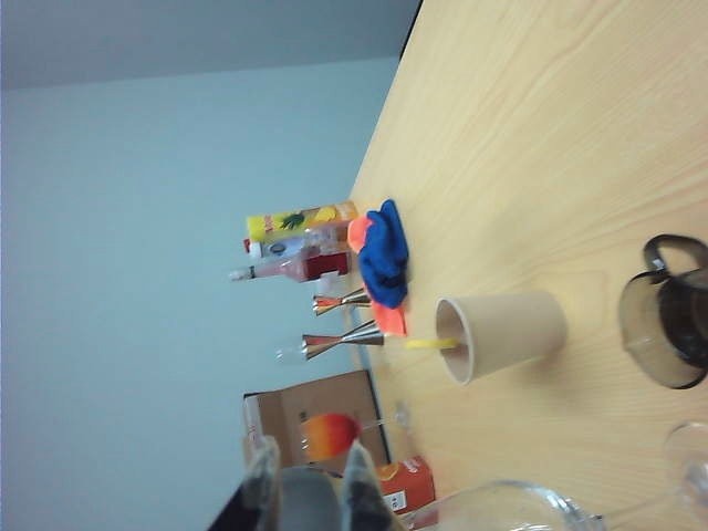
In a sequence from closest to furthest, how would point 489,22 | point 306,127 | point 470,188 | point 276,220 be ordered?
point 489,22, point 470,188, point 276,220, point 306,127

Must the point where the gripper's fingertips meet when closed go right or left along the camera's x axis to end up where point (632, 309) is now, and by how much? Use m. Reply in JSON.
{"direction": "right", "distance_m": 0.159}

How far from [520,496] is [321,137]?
2291mm

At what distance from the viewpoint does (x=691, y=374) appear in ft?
0.818

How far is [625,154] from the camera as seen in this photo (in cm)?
33.7

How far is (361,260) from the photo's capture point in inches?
32.81

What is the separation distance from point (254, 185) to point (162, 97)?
22.95 inches

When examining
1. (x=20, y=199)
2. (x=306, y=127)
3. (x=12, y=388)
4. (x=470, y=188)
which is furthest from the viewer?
(x=306, y=127)

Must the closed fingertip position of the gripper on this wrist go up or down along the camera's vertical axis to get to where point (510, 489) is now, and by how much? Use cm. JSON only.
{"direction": "down", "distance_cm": 9.0}

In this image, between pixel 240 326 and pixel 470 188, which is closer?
pixel 470 188

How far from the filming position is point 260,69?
8.108 feet

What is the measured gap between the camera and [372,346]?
3.791ft

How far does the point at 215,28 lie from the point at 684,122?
2231 millimetres

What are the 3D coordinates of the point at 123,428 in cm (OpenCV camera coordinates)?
(-84.7, 58.9, 180.8)

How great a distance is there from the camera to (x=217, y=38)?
2.211 metres

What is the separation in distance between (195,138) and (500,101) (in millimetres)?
2032

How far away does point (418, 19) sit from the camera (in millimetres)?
617

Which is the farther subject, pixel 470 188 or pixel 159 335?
pixel 159 335

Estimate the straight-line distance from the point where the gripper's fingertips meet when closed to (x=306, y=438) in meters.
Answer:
0.920

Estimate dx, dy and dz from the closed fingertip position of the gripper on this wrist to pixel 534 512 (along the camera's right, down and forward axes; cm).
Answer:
(10.6, 10.2, 18.6)

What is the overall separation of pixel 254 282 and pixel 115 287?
529 mm

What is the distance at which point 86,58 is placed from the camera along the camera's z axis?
2.083 meters

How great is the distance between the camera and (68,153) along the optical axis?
2.097 metres

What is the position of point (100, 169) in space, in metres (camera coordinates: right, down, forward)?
(-1.083, -0.392, 2.105)

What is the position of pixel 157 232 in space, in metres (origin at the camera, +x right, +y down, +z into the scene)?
(-0.834, -0.128, 2.076)

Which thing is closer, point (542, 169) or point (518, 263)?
point (542, 169)

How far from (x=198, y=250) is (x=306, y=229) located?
1.187m
